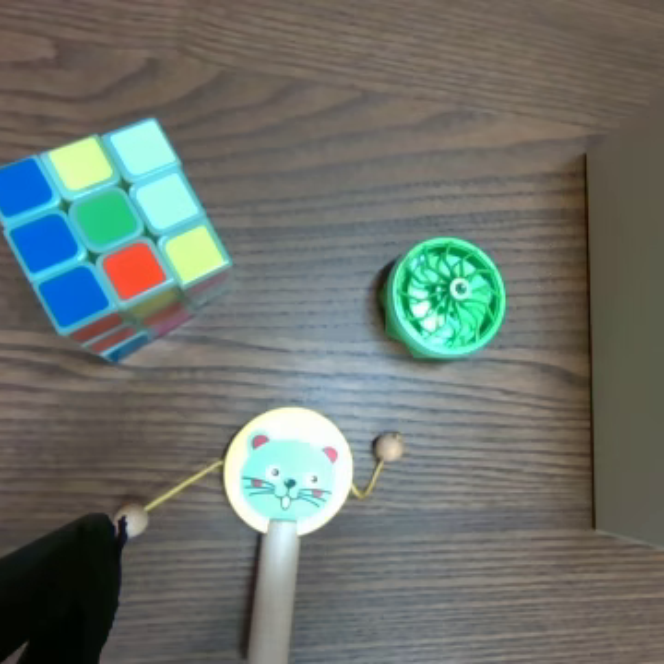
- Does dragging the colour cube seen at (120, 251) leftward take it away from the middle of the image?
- yes
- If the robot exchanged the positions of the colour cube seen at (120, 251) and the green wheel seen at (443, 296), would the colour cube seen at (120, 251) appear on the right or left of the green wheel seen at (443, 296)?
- right
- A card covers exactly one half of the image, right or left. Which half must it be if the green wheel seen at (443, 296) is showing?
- left
